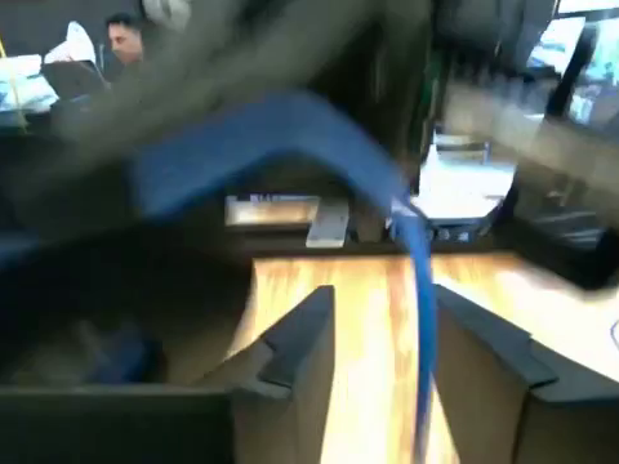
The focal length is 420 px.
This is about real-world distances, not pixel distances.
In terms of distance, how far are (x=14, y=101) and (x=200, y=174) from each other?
8.605ft

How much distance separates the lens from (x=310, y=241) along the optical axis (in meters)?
0.56

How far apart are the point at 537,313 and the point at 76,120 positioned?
1.455ft

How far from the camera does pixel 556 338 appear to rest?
379 mm

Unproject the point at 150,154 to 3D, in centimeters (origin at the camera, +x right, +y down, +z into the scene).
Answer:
(-3.0, -1.5, 8.0)

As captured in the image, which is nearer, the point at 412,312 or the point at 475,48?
the point at 475,48

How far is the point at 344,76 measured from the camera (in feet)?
0.30

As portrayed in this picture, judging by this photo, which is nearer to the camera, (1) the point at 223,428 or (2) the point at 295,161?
(1) the point at 223,428

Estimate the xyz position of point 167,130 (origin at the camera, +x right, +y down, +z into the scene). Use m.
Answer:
(-0.027, -0.019, 0.080)

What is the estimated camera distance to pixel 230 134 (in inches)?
3.44

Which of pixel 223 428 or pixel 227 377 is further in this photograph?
pixel 227 377

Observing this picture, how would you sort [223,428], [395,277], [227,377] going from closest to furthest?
[223,428], [227,377], [395,277]

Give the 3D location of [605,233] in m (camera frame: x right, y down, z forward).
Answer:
(0.065, 0.000, 0.087)

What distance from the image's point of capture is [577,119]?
8.6 cm

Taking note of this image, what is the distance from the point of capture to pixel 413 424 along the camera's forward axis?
0.32m

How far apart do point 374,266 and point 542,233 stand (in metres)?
0.42

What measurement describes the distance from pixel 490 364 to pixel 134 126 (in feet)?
0.24

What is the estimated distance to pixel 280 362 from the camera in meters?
0.07

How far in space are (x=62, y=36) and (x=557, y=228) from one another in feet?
11.19

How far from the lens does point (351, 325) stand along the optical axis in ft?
1.43

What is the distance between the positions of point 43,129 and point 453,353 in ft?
0.28

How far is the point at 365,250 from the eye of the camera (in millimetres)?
540

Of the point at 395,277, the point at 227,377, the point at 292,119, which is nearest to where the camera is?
the point at 227,377
